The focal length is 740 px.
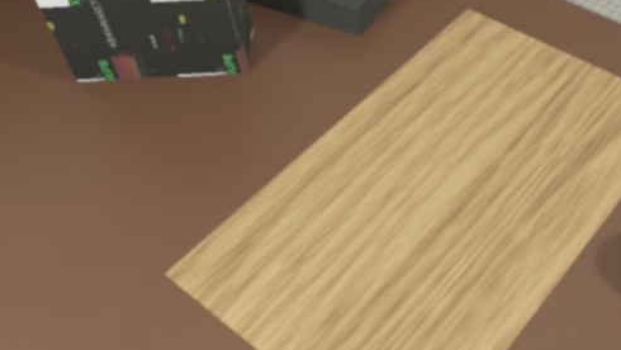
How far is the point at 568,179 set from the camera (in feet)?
1.929

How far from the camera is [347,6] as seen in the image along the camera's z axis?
0.712m

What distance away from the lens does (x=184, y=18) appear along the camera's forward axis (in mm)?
671

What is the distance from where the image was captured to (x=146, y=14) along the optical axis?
0.670m

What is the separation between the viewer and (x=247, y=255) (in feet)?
1.915

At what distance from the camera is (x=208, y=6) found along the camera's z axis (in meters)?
0.660

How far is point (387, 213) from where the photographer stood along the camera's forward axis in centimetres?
59.1

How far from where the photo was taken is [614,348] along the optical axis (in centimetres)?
49.2

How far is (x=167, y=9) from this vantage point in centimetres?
66.5
